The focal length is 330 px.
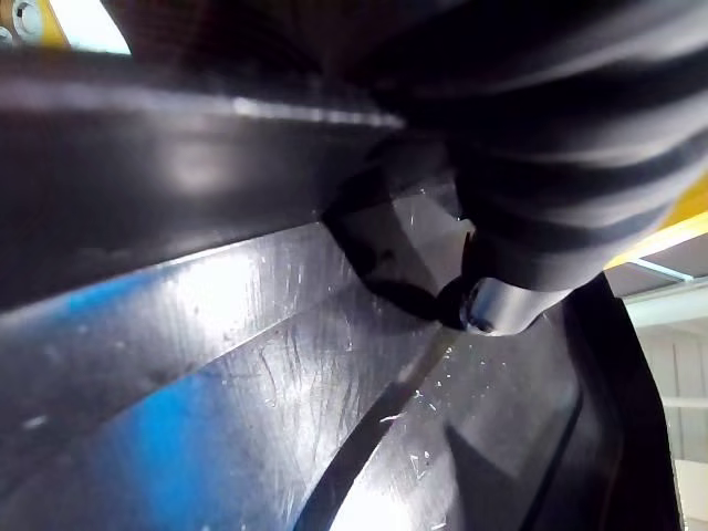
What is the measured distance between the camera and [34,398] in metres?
0.048

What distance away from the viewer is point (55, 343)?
5.2 centimetres

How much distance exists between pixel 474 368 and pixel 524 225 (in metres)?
0.062

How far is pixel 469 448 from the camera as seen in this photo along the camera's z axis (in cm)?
10.0

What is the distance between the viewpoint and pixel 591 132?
4.9 cm

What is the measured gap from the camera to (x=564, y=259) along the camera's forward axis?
0.067 m

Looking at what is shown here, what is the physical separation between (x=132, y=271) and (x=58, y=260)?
0.011 metres

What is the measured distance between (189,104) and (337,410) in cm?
6.5

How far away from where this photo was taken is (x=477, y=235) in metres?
0.076

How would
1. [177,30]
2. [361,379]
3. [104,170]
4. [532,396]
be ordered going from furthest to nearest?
1. [532,396]
2. [361,379]
3. [177,30]
4. [104,170]

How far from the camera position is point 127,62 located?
1.35 inches

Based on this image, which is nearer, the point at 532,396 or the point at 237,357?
the point at 237,357

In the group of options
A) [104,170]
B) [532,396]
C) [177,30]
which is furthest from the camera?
[532,396]

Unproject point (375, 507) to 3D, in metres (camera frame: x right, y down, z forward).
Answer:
(0.003, 0.053, 0.076)

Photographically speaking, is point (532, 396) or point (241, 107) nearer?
point (241, 107)

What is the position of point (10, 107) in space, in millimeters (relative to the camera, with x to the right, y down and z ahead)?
(-32, -15, 30)

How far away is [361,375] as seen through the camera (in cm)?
8.3

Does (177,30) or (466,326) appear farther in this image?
(466,326)

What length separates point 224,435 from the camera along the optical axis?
0.060m

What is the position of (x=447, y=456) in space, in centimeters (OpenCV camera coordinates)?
(2.4, 5.0, 9.3)

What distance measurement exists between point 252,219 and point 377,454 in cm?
6.2

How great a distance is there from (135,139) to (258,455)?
0.181 feet

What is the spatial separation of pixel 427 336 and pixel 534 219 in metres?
0.049
